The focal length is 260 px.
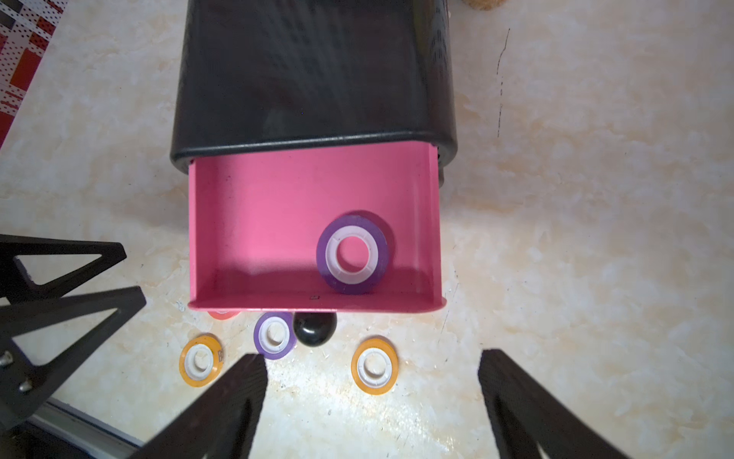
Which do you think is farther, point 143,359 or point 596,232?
point 143,359

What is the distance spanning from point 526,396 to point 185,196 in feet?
1.441

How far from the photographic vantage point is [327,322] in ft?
0.585

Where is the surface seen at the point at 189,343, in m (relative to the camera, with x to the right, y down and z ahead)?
(-0.228, 0.140, 0.326)

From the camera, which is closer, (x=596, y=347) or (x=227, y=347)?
(x=596, y=347)

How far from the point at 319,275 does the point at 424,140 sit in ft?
0.393

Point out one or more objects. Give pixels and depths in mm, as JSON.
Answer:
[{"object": "open top drawer", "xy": [259, 207], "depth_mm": 206}]

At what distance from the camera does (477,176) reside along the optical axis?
32.4 centimetres

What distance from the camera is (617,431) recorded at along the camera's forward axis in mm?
261

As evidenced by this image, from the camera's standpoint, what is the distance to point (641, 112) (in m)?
0.312

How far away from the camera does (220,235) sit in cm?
20.4

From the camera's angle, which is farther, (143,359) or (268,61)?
(143,359)

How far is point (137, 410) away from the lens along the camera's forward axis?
32.6cm

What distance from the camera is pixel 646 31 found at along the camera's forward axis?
12.96 inches

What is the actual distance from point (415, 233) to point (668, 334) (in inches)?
12.15

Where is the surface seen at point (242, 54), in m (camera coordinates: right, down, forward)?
(-0.083, -0.105, 0.169)

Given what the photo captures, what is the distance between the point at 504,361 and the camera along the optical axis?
0.292 ft

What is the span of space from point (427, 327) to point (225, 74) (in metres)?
0.292
